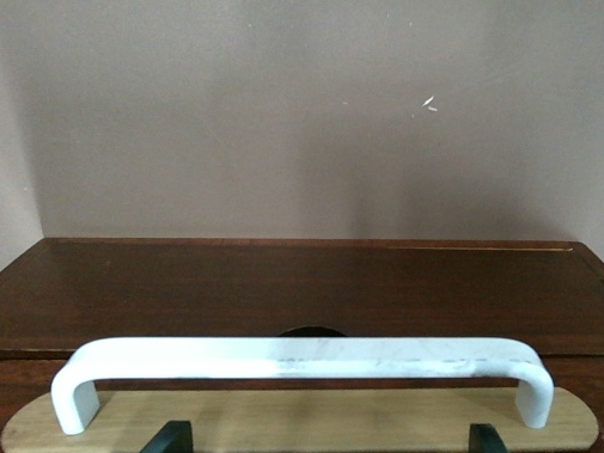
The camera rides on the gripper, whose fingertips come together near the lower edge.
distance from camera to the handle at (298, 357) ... 14.6 centimeters.
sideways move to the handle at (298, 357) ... Left by 1.0 centimeters.
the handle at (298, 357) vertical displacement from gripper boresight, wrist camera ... Up by 3.7 centimeters.
